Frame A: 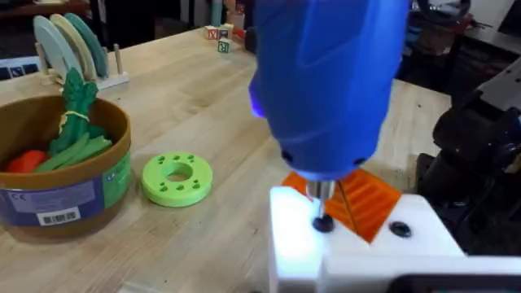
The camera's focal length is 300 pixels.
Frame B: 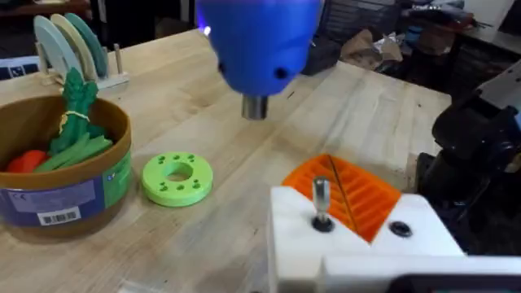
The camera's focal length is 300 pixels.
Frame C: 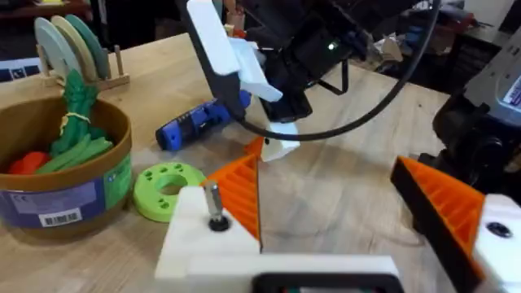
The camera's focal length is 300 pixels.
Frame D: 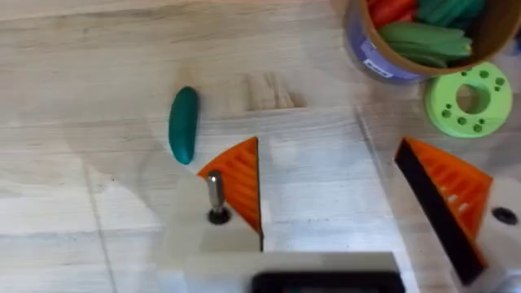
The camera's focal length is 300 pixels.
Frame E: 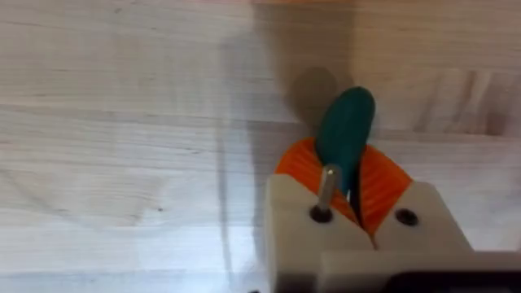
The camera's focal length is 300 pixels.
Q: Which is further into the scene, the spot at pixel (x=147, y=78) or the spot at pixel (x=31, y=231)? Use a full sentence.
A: Comparing the spot at pixel (x=147, y=78) with the spot at pixel (x=31, y=231), the object at greater depth is the spot at pixel (x=31, y=231).
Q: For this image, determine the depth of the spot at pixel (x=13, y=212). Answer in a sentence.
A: The distance from the camera to the spot at pixel (x=13, y=212) comes out to 202 millimetres.
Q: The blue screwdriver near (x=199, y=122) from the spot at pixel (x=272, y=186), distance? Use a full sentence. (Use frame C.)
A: The 3D distance between the blue screwdriver near (x=199, y=122) and the spot at pixel (x=272, y=186) comes to 153 millimetres.
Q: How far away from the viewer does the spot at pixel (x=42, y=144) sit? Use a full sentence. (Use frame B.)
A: Judging by eye, the spot at pixel (x=42, y=144) is 343 millimetres from the camera.
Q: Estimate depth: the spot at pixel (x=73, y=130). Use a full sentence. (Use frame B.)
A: The estimated depth of the spot at pixel (x=73, y=130) from the camera is 297 millimetres.
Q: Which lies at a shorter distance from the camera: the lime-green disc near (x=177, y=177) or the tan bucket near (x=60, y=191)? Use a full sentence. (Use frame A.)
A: When the lime-green disc near (x=177, y=177) and the tan bucket near (x=60, y=191) are compared by distance to the camera, the closer is the tan bucket.
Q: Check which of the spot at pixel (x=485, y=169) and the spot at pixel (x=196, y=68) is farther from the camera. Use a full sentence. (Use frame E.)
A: Seen from the camera, of the spot at pixel (x=485, y=169) and the spot at pixel (x=196, y=68) the further one is the spot at pixel (x=485, y=169).
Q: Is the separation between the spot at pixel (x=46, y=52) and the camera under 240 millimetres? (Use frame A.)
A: No
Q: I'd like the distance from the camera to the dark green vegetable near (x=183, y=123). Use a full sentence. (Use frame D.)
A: Along the camera's viewing axis, the dark green vegetable near (x=183, y=123) is 342 millimetres out.
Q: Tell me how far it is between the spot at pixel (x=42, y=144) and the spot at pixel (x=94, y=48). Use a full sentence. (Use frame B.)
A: distance from the spot at pixel (x=42, y=144) to the spot at pixel (x=94, y=48) is roughly 238 millimetres
